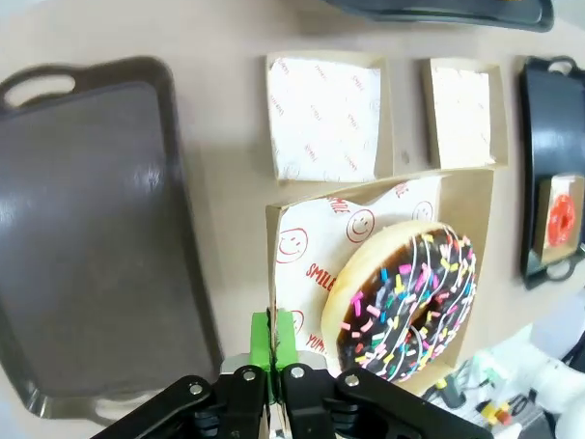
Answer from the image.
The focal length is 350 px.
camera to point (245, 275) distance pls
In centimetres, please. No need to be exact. Close to 38 centimetres.
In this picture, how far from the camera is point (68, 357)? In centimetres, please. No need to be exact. It's about 33 centimetres away.
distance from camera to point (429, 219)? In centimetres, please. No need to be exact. It's 19 centimetres away.
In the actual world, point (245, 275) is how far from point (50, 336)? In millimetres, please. Just about 244 millimetres.
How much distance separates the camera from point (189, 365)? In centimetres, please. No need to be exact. Roughly 38 centimetres.
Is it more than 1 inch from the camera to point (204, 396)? yes
